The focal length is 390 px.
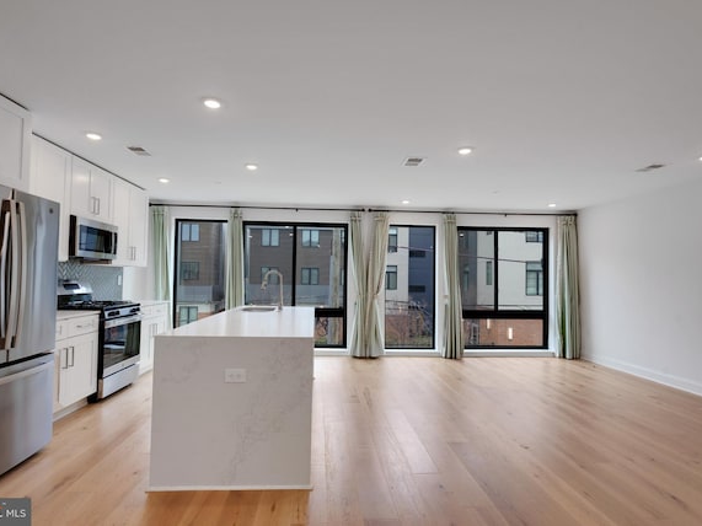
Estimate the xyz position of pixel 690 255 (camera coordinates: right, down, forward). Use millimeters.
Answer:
(4012, -94, 4696)

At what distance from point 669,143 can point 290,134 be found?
3189 millimetres

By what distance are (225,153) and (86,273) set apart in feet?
7.93

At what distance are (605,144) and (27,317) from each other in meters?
4.63

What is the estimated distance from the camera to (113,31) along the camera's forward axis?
185 cm

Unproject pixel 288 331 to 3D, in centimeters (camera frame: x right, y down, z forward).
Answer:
(-42, 46, 256)

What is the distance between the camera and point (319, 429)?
10.7 ft

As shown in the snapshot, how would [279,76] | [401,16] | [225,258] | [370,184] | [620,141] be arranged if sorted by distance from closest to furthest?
[401,16], [279,76], [620,141], [370,184], [225,258]

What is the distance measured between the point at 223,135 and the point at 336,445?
8.72 ft

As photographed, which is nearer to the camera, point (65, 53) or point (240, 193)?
point (65, 53)

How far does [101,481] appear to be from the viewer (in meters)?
2.36

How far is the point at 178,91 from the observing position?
2445 millimetres

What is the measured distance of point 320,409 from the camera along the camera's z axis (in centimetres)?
374

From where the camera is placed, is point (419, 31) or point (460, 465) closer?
point (419, 31)

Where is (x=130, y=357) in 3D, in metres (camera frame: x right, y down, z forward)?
(-2.56, 1.09, 4.39)

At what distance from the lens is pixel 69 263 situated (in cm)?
419

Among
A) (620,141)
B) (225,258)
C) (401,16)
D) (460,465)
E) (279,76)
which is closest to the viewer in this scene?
(401,16)

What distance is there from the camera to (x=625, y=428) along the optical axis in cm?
347

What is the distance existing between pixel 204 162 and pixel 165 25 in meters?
2.28

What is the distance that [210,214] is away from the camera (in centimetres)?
622

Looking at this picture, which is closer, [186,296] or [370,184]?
[370,184]

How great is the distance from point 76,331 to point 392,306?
457cm

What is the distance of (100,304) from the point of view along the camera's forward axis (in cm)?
408
